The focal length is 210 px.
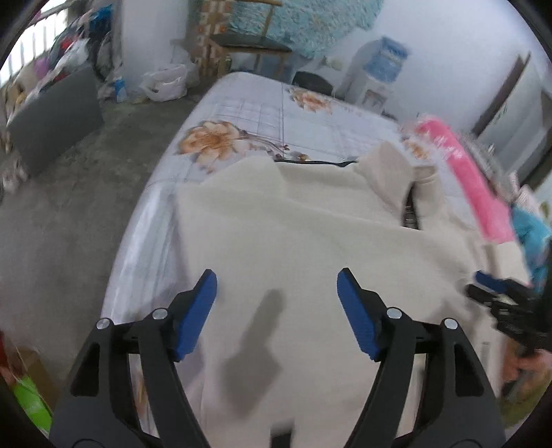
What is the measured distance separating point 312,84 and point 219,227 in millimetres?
1400

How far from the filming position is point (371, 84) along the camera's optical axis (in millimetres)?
1278

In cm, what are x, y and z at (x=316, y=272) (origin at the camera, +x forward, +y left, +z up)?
(16.1, -3.0, -4.2)

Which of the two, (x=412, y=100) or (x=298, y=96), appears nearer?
(x=298, y=96)

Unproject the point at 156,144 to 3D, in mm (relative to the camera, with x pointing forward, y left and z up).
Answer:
(830, 568, 352)

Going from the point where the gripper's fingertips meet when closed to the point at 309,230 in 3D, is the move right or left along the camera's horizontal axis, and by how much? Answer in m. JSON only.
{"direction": "right", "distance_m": 0.027}

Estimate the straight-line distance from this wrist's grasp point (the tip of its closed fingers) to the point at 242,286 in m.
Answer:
0.025

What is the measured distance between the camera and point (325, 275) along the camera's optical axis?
0.533ft

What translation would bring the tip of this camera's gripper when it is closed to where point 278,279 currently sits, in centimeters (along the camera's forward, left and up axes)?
(1.3, 0.0, -0.7)

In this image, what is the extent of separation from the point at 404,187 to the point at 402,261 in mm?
97

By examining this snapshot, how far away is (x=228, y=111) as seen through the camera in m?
0.274

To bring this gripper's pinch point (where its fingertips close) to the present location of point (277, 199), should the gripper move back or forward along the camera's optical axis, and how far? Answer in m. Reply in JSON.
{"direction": "forward", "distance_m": 0.048}

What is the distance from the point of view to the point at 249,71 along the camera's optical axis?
130.3 centimetres

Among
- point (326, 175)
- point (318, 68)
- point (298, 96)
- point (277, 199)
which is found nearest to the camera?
point (277, 199)

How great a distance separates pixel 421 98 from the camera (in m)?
1.378

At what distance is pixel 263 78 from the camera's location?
1.251 feet

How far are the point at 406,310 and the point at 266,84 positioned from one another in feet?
1.444

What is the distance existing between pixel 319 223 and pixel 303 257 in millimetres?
38

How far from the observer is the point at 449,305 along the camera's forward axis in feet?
0.560

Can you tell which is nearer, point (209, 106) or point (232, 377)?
point (232, 377)

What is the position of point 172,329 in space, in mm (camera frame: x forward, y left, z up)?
(66, 40, -42)

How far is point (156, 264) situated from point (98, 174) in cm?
89.6

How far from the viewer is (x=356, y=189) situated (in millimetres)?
230

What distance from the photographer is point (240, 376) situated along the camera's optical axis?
10.4 centimetres

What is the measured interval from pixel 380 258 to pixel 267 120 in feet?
0.782

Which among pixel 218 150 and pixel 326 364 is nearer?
pixel 326 364

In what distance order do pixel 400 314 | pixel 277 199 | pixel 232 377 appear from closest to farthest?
pixel 400 314, pixel 232 377, pixel 277 199
